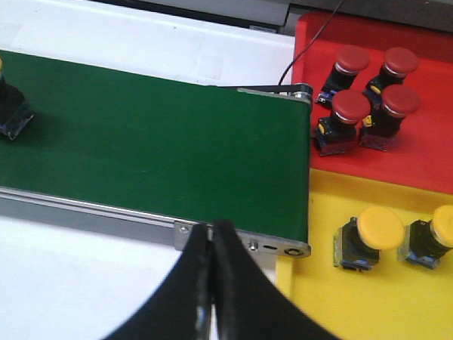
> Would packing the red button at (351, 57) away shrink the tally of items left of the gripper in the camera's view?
no
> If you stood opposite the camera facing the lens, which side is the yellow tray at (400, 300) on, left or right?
left
